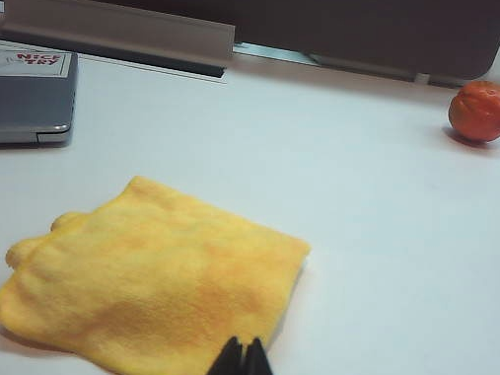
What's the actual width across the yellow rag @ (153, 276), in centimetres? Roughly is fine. about 16 cm
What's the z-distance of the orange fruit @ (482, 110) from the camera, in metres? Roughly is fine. about 0.54 m
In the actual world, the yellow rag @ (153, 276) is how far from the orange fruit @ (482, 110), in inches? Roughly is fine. about 17 in
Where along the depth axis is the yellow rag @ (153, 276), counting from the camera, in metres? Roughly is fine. about 0.26 m
